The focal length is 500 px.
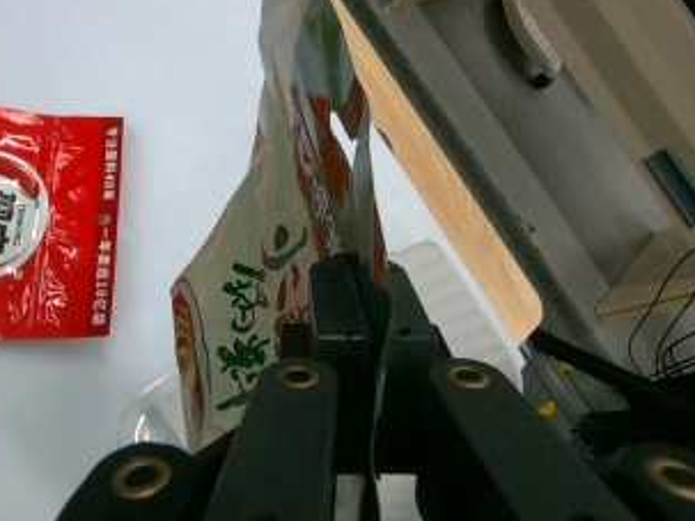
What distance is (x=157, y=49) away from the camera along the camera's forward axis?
1.276 ft

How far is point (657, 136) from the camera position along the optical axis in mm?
1269

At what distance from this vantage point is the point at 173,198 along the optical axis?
0.355 m

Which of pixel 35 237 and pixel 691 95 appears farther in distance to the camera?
pixel 691 95

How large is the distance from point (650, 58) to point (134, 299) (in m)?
1.319

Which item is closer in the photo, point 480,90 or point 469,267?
point 469,267

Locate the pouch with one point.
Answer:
(283, 253)

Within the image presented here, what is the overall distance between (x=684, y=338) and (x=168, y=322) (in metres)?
1.655

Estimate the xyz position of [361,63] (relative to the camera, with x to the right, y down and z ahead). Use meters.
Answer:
(0.014, -0.209, 0.532)

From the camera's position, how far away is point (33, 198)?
299 mm

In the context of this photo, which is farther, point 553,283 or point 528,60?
point 528,60

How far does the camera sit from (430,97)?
1.526 meters

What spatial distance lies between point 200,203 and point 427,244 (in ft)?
0.551

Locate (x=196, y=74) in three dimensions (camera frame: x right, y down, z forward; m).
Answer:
(-0.125, -0.152, 0.400)

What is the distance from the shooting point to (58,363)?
28.2 cm

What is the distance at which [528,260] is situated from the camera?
1503 millimetres

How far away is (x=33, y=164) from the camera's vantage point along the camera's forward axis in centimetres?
30.7

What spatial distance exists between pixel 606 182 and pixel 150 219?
6.084ft
